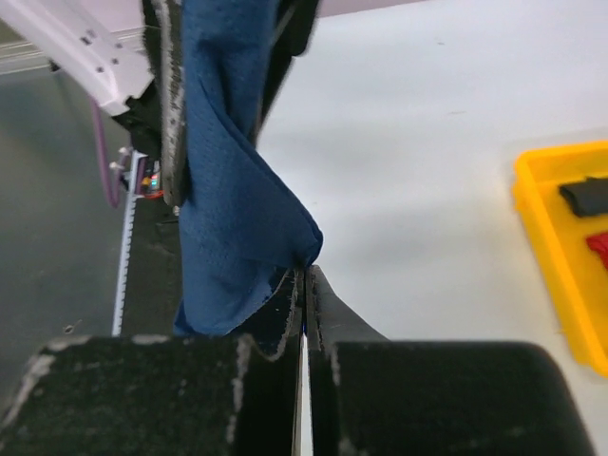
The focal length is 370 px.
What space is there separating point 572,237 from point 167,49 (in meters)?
0.498

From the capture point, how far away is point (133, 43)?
26.00 inches

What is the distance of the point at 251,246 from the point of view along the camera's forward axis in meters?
0.111

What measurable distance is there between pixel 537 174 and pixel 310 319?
0.464m

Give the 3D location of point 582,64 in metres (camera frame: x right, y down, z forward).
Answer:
(0.403, -0.244, 0.540)

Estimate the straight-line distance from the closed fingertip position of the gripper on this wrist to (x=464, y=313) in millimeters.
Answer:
332

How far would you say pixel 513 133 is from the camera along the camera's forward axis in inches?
19.93

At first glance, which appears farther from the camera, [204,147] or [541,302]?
[541,302]

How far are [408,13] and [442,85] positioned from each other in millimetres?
167

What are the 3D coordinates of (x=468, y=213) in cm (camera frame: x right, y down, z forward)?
(20.2, -2.2, 46.7)

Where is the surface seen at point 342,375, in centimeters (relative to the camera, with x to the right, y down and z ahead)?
(0.3, 1.3, 3.3)

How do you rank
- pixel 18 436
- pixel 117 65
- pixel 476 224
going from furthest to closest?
1. pixel 476 224
2. pixel 117 65
3. pixel 18 436

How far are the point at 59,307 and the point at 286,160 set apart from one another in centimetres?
35.9

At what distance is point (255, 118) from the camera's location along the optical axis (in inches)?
3.53

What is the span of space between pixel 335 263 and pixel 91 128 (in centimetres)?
45.9

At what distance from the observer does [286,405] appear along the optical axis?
55 mm

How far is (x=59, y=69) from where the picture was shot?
2.183 feet

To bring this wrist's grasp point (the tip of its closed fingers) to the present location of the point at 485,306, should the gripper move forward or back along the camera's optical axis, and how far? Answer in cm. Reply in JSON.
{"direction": "forward", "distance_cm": 27.0}

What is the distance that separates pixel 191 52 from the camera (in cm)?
7.9

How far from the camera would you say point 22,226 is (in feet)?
1.763

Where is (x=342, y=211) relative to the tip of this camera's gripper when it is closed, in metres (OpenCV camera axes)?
(0.046, -0.042, 0.339)

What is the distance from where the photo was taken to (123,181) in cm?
54.7

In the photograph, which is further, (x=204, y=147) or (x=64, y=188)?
(x=64, y=188)

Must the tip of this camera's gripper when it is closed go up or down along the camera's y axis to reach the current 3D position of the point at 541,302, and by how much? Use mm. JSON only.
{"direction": "down", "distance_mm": 64}

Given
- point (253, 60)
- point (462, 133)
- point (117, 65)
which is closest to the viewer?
point (253, 60)

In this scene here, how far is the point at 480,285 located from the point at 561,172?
0.178 m
